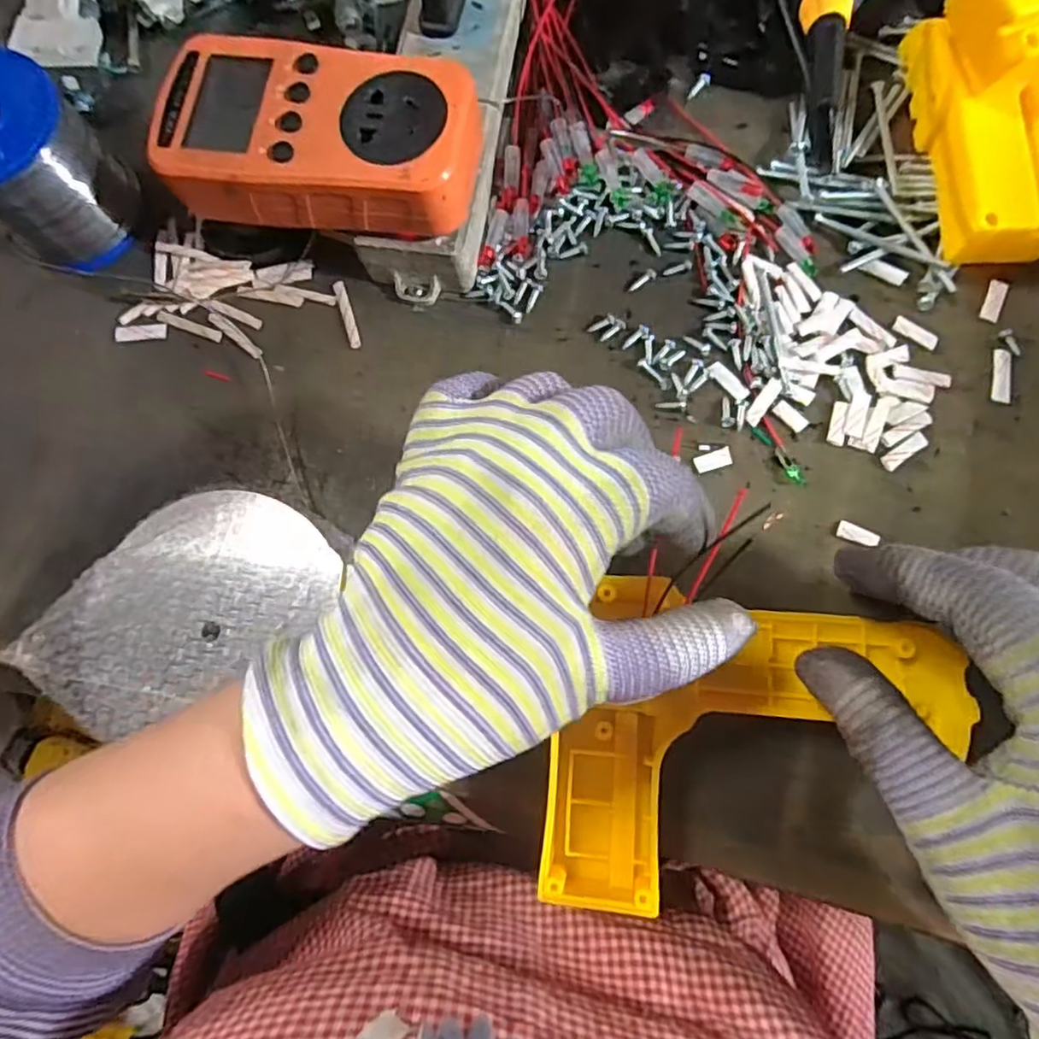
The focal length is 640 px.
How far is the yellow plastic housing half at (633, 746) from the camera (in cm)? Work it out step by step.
Opposite edges: (549, 743), (972, 740)
Physical size ≈ 15.7 cm
Size in pixels = √((972 − 549)² + (743 − 740)²) = 423 px
Depth = focal length × physical size ÷ size in pixels = 640 × 15.7 ÷ 423 = 23.8 cm
